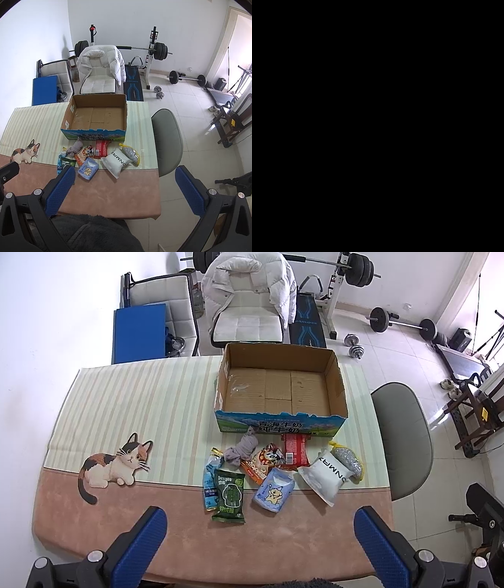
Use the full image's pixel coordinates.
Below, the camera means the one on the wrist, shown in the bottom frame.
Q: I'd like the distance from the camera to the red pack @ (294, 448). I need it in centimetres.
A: 59.9
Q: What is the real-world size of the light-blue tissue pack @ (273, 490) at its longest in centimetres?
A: 10.9
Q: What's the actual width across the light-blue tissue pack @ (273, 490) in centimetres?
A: 7.2
